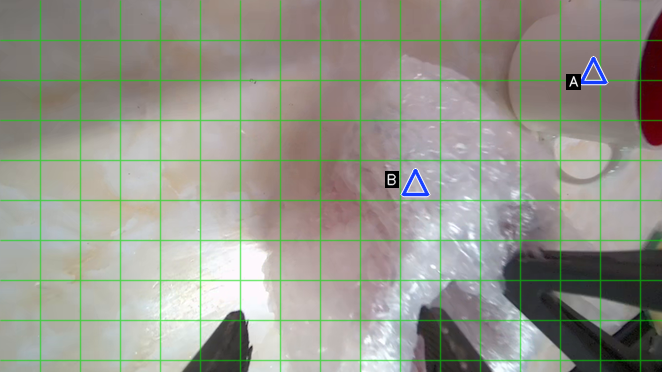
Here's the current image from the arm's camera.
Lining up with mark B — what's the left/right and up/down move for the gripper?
right 3.3 cm; up 2.1 cm
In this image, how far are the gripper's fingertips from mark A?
20.7 cm
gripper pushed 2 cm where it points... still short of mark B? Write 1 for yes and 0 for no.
1
